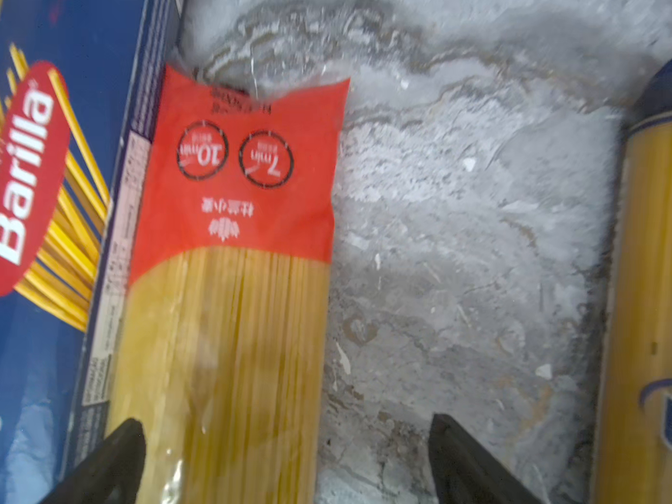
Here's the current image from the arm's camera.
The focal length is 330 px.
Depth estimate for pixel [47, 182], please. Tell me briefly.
Pixel [47, 182] appears at a camera distance of 10.0 cm.
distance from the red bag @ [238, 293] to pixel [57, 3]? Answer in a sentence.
The real-world distance between the red bag @ [238, 293] and pixel [57, 3] is approximately 13.2 cm.
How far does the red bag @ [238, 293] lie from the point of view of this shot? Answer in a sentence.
The distance between the lens and the red bag @ [238, 293] is 11.0 cm.
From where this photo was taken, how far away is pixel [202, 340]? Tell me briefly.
Measured from the camera, pixel [202, 340] is 10.7 cm away.
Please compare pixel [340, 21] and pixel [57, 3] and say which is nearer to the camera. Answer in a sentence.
Between pixel [340, 21] and pixel [57, 3], the one that comes first in depth is pixel [57, 3].
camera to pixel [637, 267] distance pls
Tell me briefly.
The scene depth at pixel [637, 267] is 14.1 cm.
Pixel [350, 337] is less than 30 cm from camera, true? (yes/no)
yes
